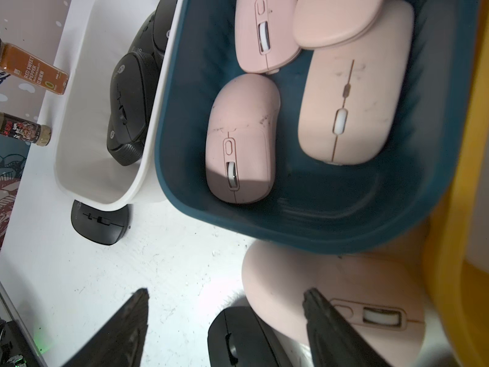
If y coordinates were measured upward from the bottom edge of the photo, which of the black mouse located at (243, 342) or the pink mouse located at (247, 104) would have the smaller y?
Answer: the black mouse
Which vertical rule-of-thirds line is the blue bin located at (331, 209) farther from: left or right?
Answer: left
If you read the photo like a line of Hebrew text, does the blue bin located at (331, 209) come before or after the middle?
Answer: before
